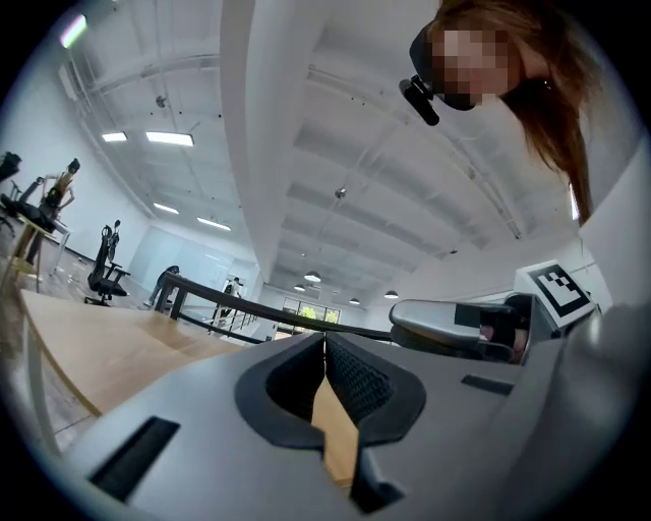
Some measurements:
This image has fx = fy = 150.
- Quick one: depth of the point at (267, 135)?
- Approximately 1.33m
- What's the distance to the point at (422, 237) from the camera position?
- Approximately 4.48m
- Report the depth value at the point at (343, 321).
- Approximately 7.11m
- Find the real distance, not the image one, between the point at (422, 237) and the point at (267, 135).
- Approximately 4.95m
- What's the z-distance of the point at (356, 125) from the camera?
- Approximately 2.02m
